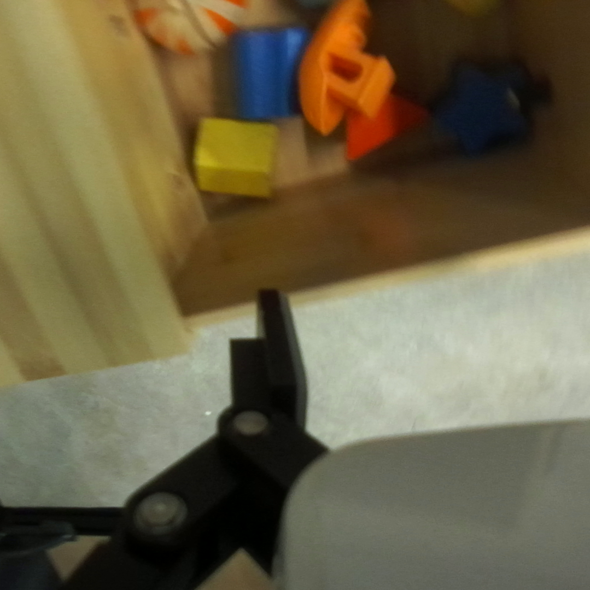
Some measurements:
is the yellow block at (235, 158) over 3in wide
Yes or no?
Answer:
no
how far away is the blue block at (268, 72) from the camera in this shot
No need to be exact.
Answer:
11in
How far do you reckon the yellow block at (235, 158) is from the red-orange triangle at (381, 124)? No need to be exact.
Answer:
3in
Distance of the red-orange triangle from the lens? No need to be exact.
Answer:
12in
